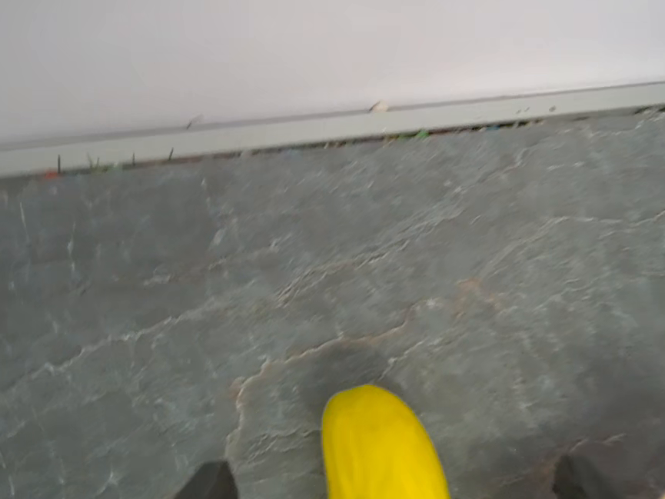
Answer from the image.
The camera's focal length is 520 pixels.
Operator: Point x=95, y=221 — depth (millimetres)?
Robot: About 314 millimeters from the camera.
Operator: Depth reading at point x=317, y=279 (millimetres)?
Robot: 309 millimeters from the camera.
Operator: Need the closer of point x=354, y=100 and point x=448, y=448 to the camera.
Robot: Should be point x=448, y=448.
